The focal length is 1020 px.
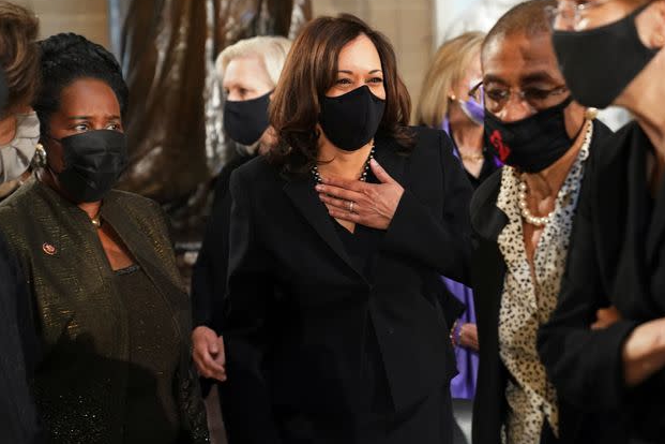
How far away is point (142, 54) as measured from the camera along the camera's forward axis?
18.8ft

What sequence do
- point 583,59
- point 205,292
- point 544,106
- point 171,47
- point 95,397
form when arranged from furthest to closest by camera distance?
point 171,47 > point 205,292 > point 95,397 > point 544,106 > point 583,59

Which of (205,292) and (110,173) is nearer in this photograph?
(110,173)

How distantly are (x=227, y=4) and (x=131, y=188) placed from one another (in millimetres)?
1146

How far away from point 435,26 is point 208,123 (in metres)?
1.41

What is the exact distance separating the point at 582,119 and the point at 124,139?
1.31 m

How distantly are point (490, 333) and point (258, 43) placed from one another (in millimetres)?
2176

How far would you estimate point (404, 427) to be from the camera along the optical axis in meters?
2.64

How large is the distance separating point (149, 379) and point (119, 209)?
20.2 inches

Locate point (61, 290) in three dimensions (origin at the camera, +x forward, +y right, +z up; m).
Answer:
(2.57, -0.68, -0.17)

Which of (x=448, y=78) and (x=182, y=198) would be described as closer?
(x=448, y=78)

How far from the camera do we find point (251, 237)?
268 cm

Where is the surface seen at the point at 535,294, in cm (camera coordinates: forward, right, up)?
(207, 41, -15)

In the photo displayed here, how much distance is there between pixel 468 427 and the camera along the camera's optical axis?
11.5 ft

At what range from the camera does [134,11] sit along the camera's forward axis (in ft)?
19.1

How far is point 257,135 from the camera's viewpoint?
380cm

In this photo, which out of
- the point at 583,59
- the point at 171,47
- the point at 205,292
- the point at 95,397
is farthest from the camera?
the point at 171,47

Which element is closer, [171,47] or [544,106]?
[544,106]

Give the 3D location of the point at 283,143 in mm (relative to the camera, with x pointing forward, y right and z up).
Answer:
(2718, -131, 210)

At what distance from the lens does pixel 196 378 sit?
9.69 ft

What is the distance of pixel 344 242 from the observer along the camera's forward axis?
104 inches

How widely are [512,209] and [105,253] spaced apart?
3.77 feet

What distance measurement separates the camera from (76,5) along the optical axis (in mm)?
6338
